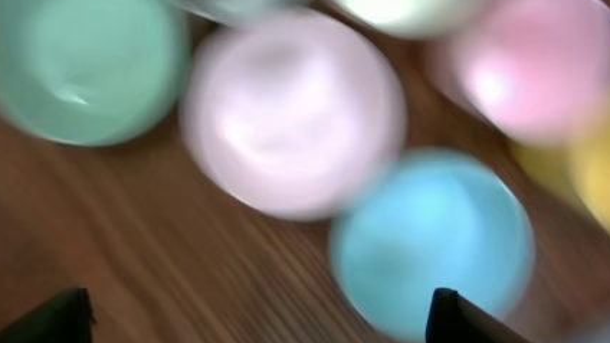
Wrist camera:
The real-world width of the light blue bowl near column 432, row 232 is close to five inches.
